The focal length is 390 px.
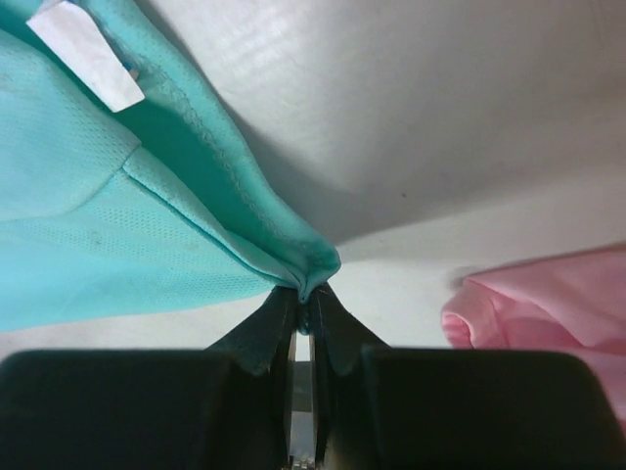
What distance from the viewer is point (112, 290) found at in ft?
0.56

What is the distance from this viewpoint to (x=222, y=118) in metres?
0.11

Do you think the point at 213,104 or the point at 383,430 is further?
the point at 213,104

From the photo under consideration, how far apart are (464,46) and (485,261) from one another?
0.287 feet

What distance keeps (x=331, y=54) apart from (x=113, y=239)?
0.10m

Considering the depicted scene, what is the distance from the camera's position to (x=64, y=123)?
0.358 ft

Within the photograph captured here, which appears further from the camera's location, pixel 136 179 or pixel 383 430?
pixel 136 179

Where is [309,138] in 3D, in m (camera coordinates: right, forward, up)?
(0.000, 0.114, 0.028)

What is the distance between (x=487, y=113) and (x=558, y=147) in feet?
0.07

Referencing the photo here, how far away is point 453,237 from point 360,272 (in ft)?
0.15

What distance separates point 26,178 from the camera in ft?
0.41

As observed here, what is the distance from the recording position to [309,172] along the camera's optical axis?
125 millimetres

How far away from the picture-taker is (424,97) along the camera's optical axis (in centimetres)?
9.7

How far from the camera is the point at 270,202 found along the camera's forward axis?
127mm

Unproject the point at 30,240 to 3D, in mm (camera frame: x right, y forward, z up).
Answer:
(-115, 156, -3)

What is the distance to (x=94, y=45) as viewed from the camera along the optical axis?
9.5 cm

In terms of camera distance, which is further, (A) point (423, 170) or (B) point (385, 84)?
(A) point (423, 170)
